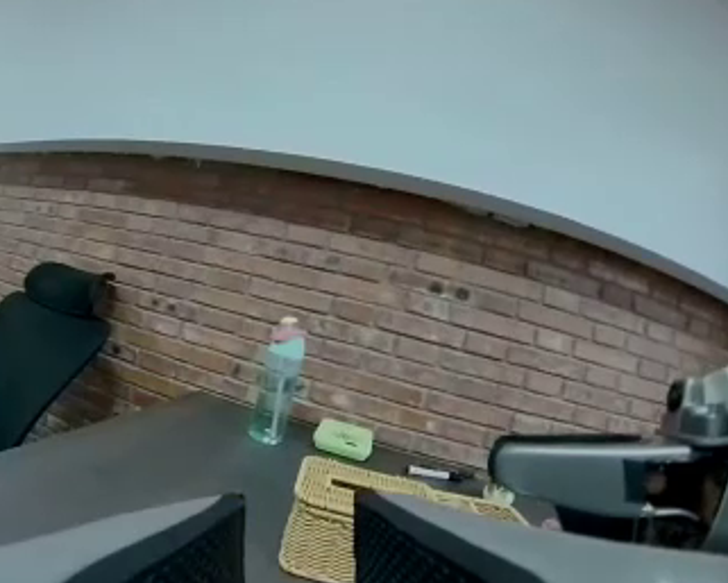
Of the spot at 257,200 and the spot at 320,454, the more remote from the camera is the spot at 257,200.
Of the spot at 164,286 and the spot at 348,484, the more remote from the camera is the spot at 164,286.
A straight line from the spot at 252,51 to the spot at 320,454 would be 112.9 centimeters long.
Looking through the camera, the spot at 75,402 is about 88.3 centimeters away.
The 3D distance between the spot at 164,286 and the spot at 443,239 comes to 83.3 centimeters.
